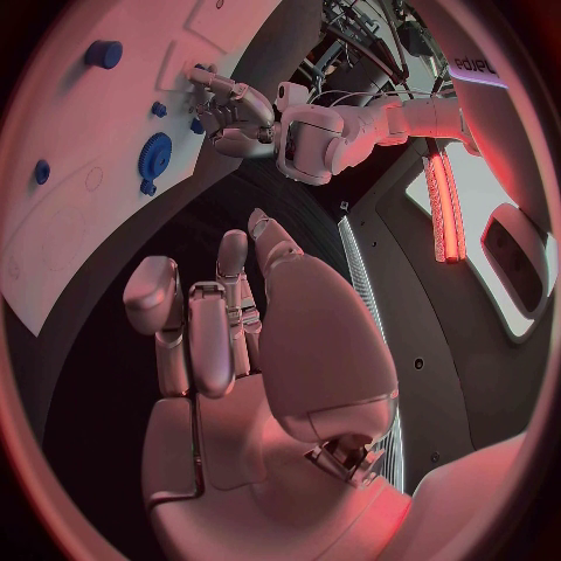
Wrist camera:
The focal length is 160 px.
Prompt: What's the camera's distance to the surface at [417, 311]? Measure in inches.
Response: 44.1 in

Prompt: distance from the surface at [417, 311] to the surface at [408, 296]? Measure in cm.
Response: 17.4 cm

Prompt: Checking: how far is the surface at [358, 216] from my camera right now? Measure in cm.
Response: 244.2 cm

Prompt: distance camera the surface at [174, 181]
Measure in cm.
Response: 27.8 cm

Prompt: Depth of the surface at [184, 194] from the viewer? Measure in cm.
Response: 36.9 cm

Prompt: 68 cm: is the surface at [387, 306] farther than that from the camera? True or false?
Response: true

